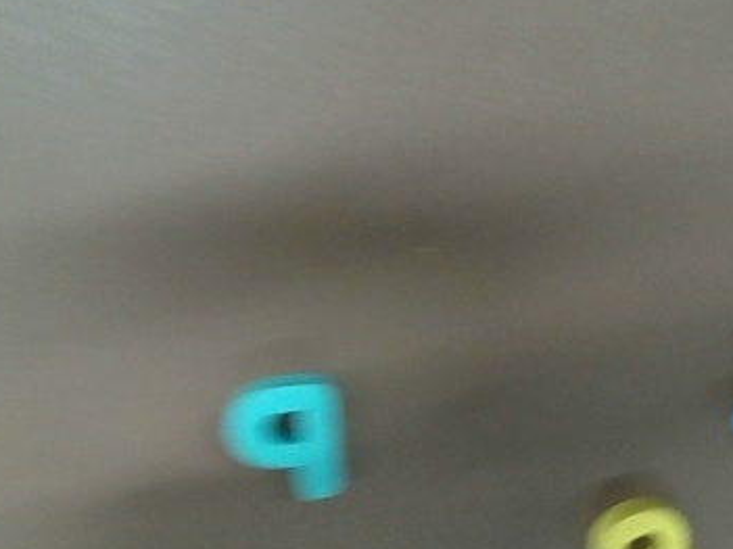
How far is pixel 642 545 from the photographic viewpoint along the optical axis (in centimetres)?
22.9

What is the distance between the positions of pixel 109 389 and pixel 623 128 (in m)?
0.142

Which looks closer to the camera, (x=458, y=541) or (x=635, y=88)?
(x=635, y=88)

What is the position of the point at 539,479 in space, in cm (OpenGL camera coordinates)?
(4.7, -5.6, -21.9)

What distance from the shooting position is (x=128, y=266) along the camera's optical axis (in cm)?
19.2

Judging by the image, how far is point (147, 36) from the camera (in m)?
0.182

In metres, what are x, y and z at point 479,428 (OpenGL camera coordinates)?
(0.030, -0.041, -0.214)

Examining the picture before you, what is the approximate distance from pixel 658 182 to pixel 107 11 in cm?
13.8

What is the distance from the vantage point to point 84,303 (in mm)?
192

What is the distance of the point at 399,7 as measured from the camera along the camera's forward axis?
0.617 ft

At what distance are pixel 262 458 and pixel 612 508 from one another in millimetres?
100

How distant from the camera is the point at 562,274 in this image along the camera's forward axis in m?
0.207

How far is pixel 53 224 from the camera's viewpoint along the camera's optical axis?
0.616 feet

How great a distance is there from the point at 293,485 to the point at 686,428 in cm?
10.8

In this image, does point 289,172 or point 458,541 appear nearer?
point 289,172

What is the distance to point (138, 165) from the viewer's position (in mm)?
187

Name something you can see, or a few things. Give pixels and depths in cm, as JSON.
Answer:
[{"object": "teal foam bowl-and-stem letter", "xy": [289, 433], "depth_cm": 20.4}]
